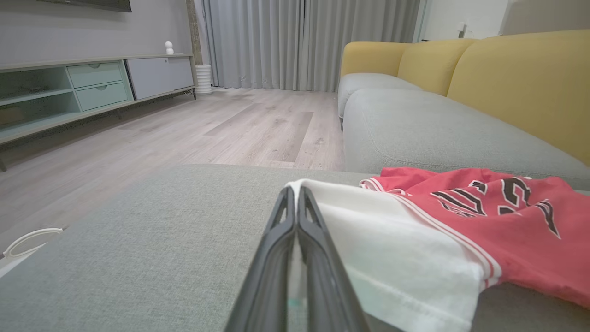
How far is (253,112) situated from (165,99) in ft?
4.133

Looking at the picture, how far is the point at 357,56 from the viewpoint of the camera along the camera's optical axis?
245.5 centimetres

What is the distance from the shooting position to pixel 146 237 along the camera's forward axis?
237 millimetres

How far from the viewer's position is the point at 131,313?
164 millimetres

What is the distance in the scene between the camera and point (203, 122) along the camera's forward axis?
6.151ft

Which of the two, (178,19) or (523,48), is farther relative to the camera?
(178,19)

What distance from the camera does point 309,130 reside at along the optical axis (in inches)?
69.35

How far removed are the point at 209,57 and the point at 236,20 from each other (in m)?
0.681

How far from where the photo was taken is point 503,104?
0.889 m

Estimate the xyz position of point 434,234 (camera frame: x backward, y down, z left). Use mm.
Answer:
(-125, 34, -79)

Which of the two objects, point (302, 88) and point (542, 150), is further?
point (302, 88)

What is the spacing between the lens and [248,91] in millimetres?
3259

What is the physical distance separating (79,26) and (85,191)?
1.578 m

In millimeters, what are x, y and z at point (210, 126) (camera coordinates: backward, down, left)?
(-1810, -401, 680)

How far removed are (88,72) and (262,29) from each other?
8.034ft

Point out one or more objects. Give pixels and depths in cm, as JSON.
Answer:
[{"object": "low cabinet", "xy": [92, 88], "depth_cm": 149.2}, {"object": "pale wooden floor", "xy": [207, 128], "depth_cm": 174.4}, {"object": "sofa", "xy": [520, 77], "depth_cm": 81.0}]

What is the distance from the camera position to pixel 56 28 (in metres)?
1.474
